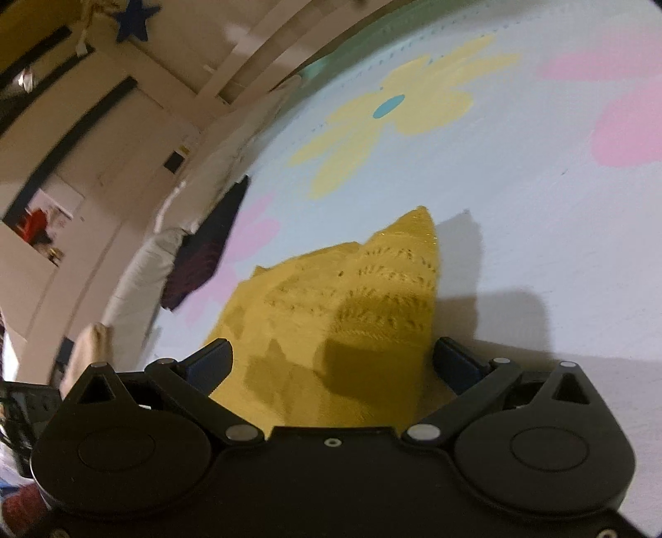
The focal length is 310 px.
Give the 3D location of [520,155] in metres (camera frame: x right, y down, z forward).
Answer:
(0.116, -0.077, 0.157)

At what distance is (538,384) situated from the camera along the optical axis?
0.07m

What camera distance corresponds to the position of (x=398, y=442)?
2.19 inches

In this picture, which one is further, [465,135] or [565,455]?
[465,135]

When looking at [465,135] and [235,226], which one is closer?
[465,135]

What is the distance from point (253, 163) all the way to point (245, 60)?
20.01 inches

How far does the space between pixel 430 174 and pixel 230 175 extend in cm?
65.9

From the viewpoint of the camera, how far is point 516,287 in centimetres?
12.6

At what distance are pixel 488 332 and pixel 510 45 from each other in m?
0.31

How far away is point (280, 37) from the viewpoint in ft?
2.43

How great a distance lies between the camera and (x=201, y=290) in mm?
458

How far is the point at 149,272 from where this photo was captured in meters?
0.58

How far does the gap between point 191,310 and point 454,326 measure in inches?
16.41

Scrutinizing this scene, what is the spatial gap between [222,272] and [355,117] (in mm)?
285

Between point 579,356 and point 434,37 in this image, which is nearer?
point 579,356

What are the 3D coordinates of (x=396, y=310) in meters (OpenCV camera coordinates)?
(0.024, 0.013, 0.120)

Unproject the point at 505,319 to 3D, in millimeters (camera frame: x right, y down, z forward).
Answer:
(77, 18, 123)

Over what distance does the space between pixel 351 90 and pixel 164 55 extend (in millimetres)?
939

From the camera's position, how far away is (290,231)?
327 millimetres

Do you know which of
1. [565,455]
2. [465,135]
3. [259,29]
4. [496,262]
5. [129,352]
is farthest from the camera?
[259,29]

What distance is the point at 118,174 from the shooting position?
30.18 inches

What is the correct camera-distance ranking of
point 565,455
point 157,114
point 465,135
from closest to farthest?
point 565,455 < point 465,135 < point 157,114

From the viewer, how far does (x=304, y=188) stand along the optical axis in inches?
14.27
